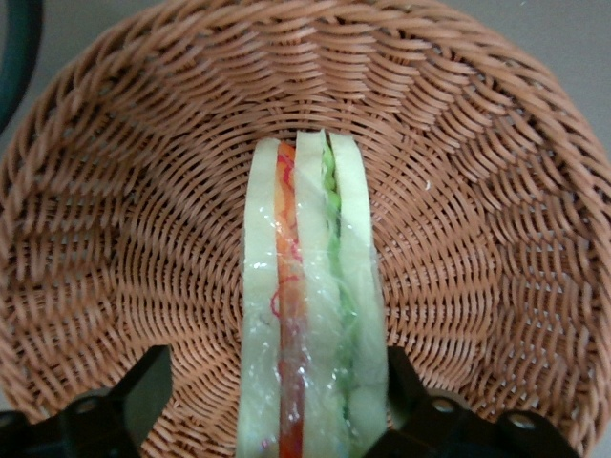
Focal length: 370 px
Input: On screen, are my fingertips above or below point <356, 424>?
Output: above
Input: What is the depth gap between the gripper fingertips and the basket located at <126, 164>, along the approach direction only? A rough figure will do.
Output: 4 centimetres
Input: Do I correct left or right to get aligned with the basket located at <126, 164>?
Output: left
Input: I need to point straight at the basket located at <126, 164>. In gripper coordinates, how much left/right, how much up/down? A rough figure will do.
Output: left 8 centimetres and up 8 centimetres
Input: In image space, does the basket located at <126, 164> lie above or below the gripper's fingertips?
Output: above
